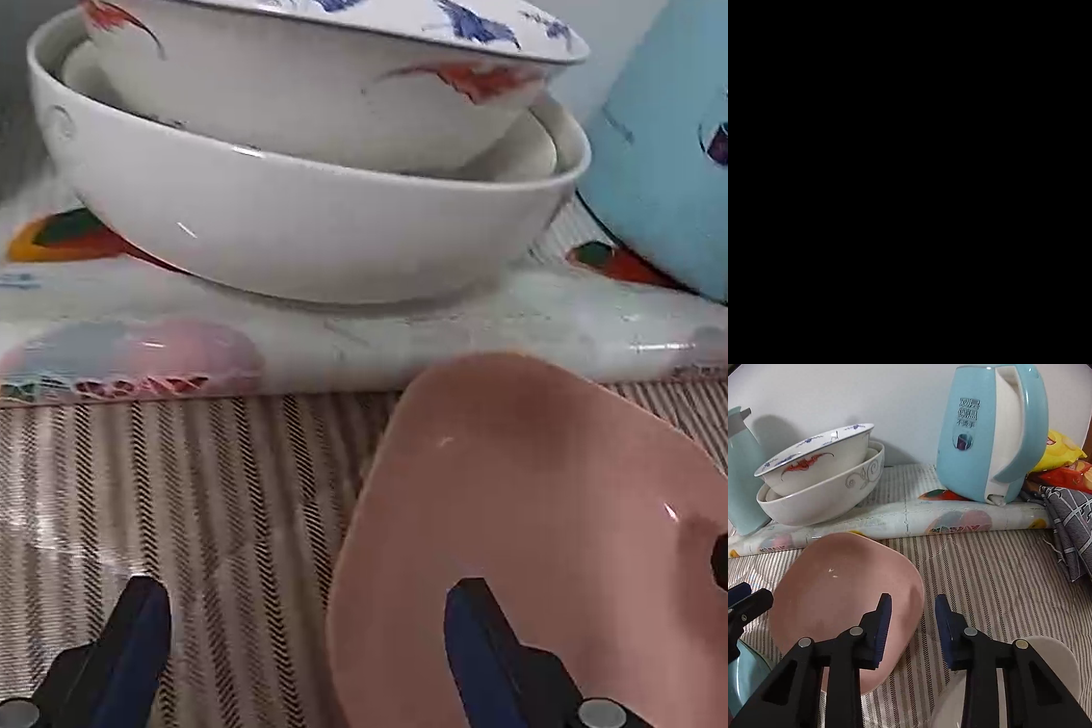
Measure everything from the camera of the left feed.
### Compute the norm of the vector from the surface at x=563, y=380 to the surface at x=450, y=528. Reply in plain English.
Roughly 6.0cm in a straight line.

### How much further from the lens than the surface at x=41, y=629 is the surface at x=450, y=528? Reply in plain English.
Roughly 4.7cm farther from the camera.

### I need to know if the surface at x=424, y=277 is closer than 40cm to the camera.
Yes.

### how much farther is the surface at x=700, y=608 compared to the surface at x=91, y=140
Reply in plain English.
About 3.9cm.

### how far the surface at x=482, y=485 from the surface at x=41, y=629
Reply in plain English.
I get 13.3cm.

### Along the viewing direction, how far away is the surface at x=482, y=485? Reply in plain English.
I'd say 19.2cm.

